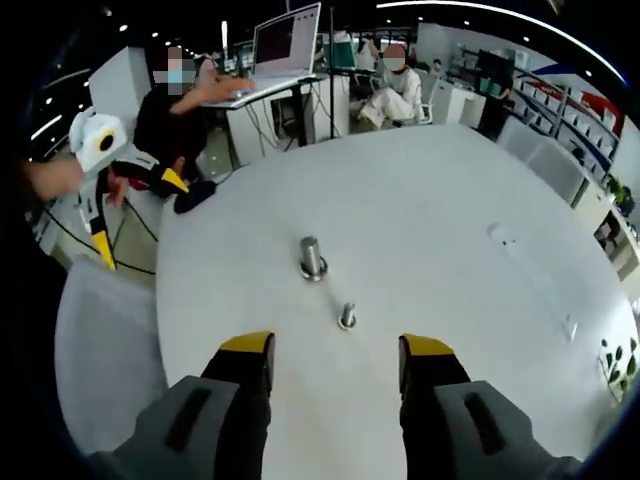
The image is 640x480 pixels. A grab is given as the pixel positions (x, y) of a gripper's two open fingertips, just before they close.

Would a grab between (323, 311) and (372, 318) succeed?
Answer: Yes

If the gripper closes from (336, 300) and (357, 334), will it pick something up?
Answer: Yes

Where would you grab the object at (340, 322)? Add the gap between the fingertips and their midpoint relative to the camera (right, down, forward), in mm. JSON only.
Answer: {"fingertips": [[334, 305], [362, 326]], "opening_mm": 39, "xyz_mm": [21, 76, 214]}

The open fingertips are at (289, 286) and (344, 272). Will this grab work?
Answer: No

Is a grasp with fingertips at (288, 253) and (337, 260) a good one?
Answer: Yes

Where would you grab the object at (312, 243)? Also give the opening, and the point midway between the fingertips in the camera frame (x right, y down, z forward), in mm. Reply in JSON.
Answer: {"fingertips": [[295, 261], [329, 256]], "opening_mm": 41, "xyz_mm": [-19, 18, 254]}

